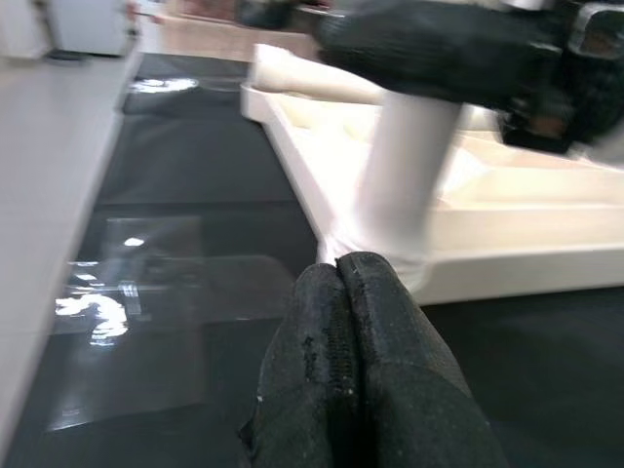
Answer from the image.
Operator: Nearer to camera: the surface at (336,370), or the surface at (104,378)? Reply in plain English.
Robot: Of the surface at (336,370) and the surface at (104,378), the one in front from the camera's view is the surface at (336,370).
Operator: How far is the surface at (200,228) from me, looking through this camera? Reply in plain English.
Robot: The camera depth at the surface at (200,228) is 0.267 m.
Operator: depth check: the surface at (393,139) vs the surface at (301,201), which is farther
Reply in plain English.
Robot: Of the surface at (393,139) and the surface at (301,201), the one sitting further away is the surface at (301,201).
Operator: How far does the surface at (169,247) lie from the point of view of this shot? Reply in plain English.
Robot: The estimated depth of the surface at (169,247) from the camera is 0.247 m.
